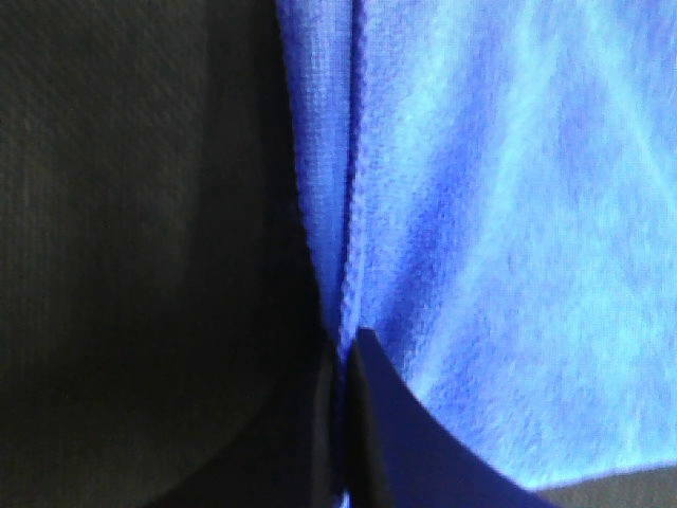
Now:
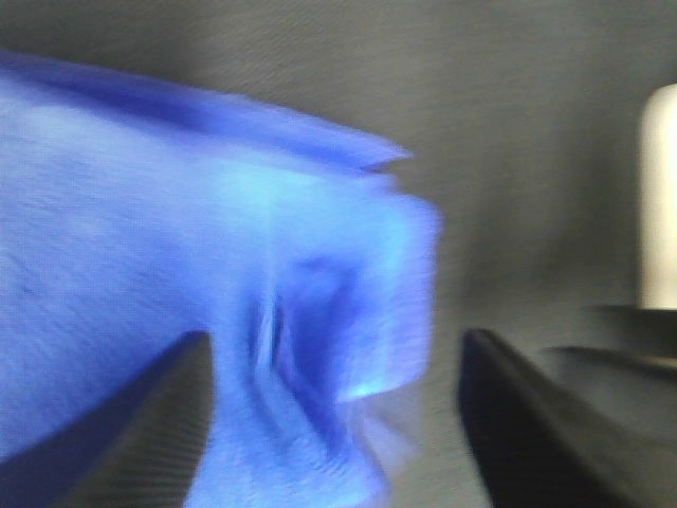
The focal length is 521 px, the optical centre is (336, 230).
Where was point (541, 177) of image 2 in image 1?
out of view
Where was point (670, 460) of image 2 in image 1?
on the gripper
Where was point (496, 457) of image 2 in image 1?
on the gripper
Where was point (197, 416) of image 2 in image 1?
on the gripper
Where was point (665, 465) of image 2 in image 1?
on the gripper
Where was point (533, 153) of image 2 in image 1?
out of view
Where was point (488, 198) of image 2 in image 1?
out of view
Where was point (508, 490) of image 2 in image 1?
on the gripper
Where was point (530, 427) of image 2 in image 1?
on the gripper
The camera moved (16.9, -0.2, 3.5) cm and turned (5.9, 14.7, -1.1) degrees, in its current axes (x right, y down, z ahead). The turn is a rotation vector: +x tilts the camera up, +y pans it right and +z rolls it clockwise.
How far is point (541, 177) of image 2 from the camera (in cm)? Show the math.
Match in image 1: out of view, so can't triangulate
Depth: about 30.5 cm
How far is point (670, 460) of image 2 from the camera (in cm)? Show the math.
Match in image 1: it moves with the camera, so can't triangulate
Depth: about 7.0 cm
